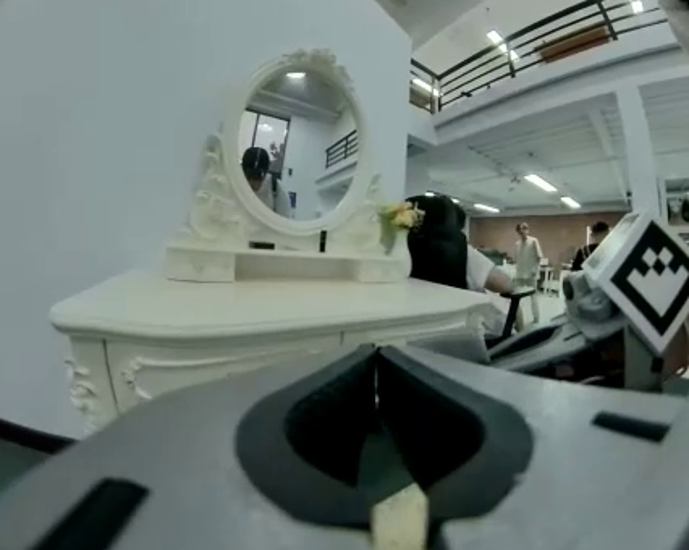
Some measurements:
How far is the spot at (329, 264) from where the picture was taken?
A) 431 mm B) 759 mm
B) 759 mm
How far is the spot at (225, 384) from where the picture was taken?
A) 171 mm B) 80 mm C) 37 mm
B) 80 mm
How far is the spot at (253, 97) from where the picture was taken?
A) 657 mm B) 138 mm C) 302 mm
A) 657 mm
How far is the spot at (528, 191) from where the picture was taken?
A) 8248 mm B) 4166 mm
B) 4166 mm
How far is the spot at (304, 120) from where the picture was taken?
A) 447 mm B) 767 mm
B) 767 mm
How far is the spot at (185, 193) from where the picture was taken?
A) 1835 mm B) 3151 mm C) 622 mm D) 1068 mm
C) 622 mm
